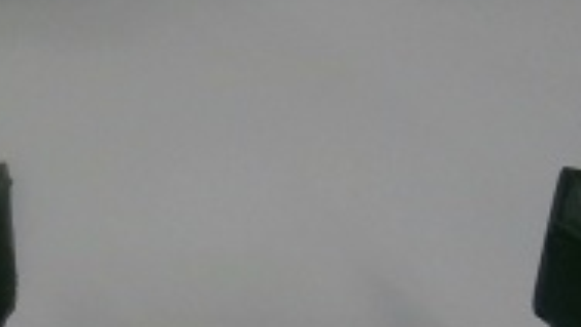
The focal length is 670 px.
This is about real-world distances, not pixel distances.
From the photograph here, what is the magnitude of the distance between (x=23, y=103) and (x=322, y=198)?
123mm

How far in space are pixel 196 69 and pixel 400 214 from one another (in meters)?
0.108

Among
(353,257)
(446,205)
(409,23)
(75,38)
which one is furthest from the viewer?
(409,23)

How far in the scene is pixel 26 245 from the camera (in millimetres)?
200

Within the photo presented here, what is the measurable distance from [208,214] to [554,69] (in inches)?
6.58

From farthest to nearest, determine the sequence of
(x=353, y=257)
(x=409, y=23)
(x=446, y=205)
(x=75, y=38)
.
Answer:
1. (x=409, y=23)
2. (x=75, y=38)
3. (x=446, y=205)
4. (x=353, y=257)

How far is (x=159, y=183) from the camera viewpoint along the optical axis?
0.226 metres

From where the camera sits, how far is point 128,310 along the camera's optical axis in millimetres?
186

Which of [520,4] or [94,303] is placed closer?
[94,303]

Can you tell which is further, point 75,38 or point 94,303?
point 75,38

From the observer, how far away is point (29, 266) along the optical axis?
0.194m

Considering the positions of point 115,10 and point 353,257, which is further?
point 115,10

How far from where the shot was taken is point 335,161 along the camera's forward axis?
9.49 inches

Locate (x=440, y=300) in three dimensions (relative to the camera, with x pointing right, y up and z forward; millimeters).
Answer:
(42, -40, 199)

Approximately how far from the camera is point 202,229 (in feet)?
0.693

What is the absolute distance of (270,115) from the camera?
258 mm

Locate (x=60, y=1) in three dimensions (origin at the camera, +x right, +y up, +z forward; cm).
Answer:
(-11.1, 7.8, 31.2)

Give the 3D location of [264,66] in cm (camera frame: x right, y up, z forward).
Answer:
(-1.2, 4.1, 28.2)

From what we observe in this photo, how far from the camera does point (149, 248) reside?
0.204 metres

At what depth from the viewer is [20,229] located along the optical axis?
0.671 feet

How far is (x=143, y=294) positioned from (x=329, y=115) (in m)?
0.106

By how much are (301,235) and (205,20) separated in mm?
137

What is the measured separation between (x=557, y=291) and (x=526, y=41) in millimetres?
239
